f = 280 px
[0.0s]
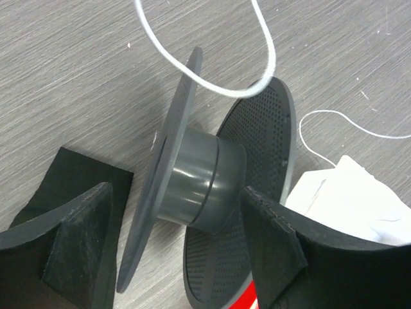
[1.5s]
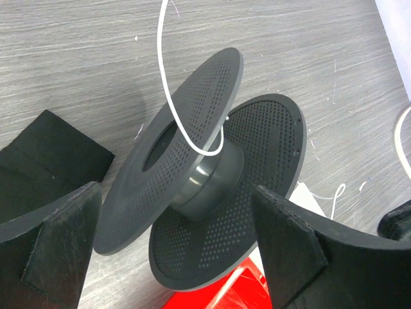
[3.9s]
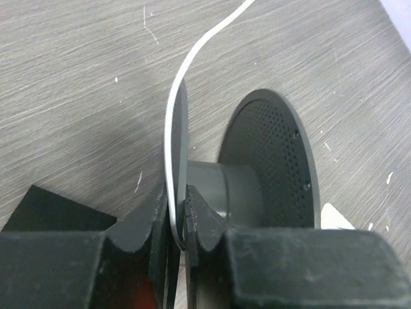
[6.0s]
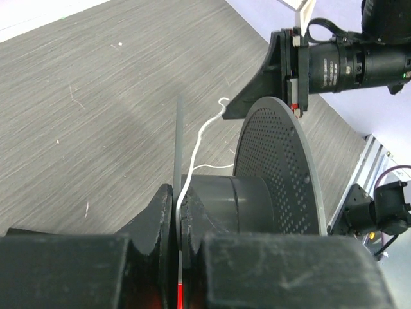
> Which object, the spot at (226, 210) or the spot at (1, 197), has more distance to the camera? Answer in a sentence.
Of the spot at (226, 210) and the spot at (1, 197), the one sitting further away is the spot at (1, 197).
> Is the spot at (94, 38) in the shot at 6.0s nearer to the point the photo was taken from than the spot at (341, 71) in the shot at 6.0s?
no
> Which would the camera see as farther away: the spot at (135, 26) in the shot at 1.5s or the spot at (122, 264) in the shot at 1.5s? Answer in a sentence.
Of the pair the spot at (135, 26) in the shot at 1.5s and the spot at (122, 264) in the shot at 1.5s, the one farther out is the spot at (135, 26) in the shot at 1.5s.
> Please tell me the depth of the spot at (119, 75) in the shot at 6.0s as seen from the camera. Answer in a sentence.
The camera is separated from the spot at (119, 75) in the shot at 6.0s by 54 centimeters.
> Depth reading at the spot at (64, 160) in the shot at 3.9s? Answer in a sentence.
Relative to the camera, the spot at (64, 160) in the shot at 3.9s sits at a depth of 27 centimeters.
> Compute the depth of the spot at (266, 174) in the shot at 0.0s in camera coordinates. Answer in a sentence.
The spot at (266, 174) in the shot at 0.0s is at a depth of 18 centimeters.
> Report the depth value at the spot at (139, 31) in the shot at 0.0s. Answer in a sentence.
The spot at (139, 31) in the shot at 0.0s appears at a camera distance of 34 centimeters.
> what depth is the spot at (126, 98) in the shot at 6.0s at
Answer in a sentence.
In camera coordinates, the spot at (126, 98) in the shot at 6.0s has a depth of 53 centimeters.
